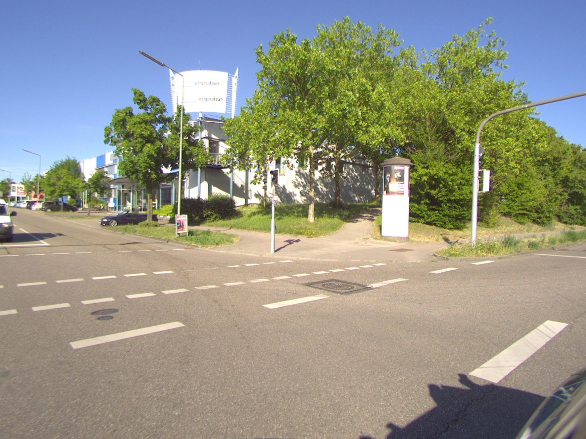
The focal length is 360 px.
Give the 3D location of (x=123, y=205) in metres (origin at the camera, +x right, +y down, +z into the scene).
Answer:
(-23.78, -1.95, 49.45)

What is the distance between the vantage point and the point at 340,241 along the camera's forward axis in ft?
58.9

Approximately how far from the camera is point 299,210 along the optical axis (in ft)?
96.2

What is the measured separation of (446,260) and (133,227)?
786 inches

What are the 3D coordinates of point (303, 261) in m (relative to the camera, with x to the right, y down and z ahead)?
(0.32, 1.29, 11.62)

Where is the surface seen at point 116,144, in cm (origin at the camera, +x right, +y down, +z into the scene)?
(-1248, -512, 2487)

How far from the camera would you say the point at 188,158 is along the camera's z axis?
93.1ft

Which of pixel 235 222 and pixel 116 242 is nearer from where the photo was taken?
pixel 116 242

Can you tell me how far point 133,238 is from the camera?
18829 mm

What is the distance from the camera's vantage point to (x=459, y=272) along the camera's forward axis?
33.0 ft

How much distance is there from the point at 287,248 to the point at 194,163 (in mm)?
13527

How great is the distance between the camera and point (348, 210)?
33.8 metres

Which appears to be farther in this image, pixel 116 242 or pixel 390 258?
pixel 116 242

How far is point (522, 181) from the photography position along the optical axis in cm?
3587

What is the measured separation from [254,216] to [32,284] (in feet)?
77.0

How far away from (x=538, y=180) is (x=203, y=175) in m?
32.8

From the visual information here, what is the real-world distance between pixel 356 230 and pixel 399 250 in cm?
779

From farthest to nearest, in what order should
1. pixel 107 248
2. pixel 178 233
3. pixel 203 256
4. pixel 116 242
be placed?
pixel 178 233, pixel 116 242, pixel 107 248, pixel 203 256

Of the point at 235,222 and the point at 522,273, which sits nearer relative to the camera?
the point at 522,273

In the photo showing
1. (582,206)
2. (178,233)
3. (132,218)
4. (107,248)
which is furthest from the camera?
(582,206)

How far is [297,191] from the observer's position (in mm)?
47772

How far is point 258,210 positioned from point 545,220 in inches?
1124

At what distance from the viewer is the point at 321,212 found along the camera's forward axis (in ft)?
98.3
